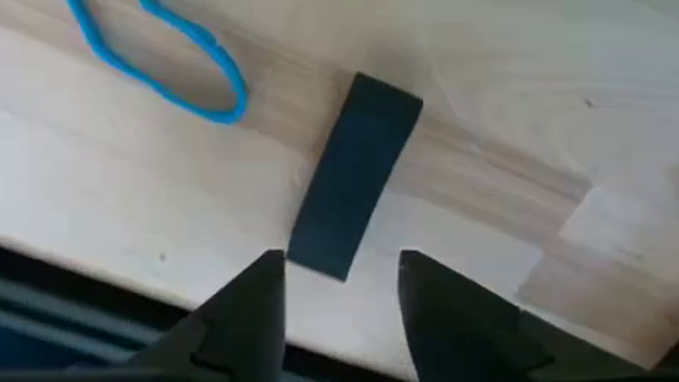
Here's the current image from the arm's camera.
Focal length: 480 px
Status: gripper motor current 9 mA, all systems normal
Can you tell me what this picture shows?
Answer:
A gripper's two dark jaws are near a dark rectangular strip on a light wooden surface, with a blue cord loop nearby.
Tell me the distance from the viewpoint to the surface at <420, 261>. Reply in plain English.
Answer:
It's roughly 100 mm from the lens.
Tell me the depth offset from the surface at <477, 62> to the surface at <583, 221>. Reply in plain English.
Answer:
I'd say 21 mm.
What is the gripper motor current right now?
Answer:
9 mA
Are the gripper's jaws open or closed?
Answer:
The gripper's jaws are open, with a gap between them.
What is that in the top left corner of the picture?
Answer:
A looped blue cord
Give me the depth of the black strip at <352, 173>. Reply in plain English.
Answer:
Around 134 mm.
